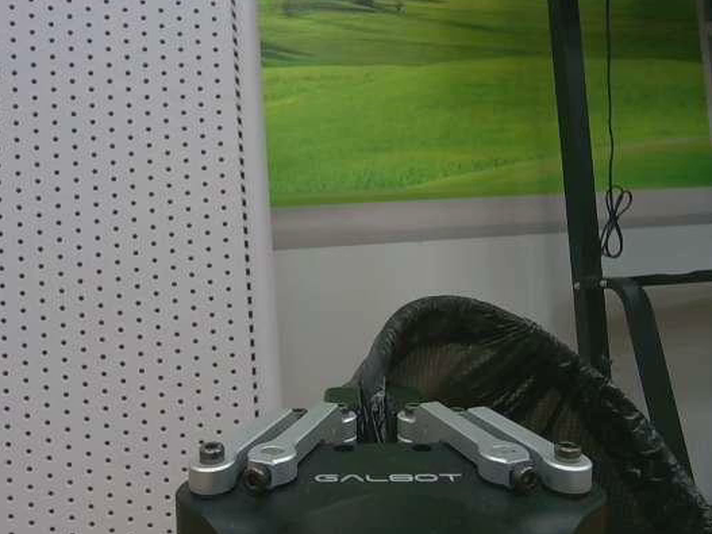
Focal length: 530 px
1. Distance of the spot at pixel column 659, row 360 from the lens?
The camera is 873mm from the spot at pixel column 659, row 360.
2. Which is farther away in this picture, the trash bin located at column 518, row 375 or the spot at pixel column 519, row 257?
The spot at pixel column 519, row 257 is more distant.
3. Is the spot at pixel column 624, row 88 less than 600mm away from where the picture was taken?
No.
4. How far into the scene is the spot at pixel column 285, row 230, counting from the camera?
Close to 1059mm.
5. distance camera the spot at pixel column 323, row 81
About 1094mm from the camera.
6. What's the distance from my viewpoint to the spot at pixel column 157, row 275?
The depth is 506mm.
7. If you measured straight from the spot at pixel column 157, row 275 to the trash bin located at column 518, row 375 with a ruler, what would you get?
Around 345mm, point to point.
8. Checking: how far is the spot at pixel column 278, row 38 from my camera right now?
Roughly 1084mm.
